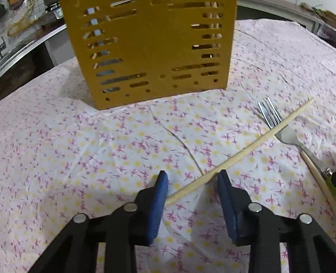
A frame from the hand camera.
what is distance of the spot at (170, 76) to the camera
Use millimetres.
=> 170 millimeters
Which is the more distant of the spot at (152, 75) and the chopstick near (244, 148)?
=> the spot at (152, 75)
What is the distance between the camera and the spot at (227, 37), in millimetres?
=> 141 millimeters
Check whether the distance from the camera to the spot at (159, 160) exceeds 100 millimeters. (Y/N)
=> Y
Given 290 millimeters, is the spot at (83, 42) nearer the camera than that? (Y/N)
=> Y
